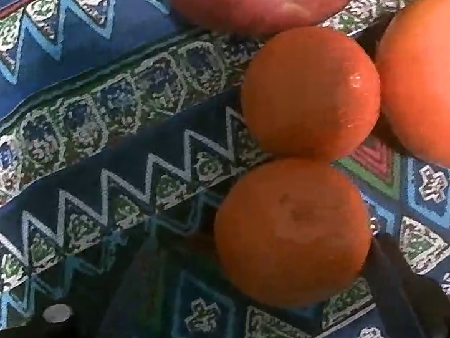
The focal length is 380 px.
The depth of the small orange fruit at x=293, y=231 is 3.9 in.
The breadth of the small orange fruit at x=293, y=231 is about 1.8 in.
